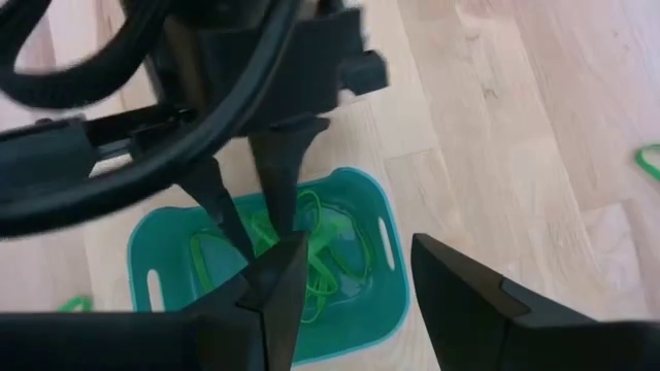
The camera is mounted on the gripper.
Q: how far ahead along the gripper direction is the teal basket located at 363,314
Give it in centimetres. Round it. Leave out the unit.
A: 8
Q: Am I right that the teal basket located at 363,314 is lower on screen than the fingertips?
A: yes
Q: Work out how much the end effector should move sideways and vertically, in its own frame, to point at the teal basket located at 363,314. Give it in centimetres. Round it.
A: right 1 and down 10
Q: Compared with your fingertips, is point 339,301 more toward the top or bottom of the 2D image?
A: bottom
